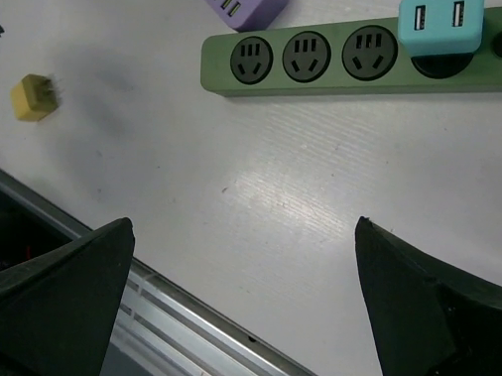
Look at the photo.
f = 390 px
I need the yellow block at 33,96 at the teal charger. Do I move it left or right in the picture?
right
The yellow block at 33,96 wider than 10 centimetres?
no
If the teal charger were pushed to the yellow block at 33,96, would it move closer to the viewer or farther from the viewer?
farther
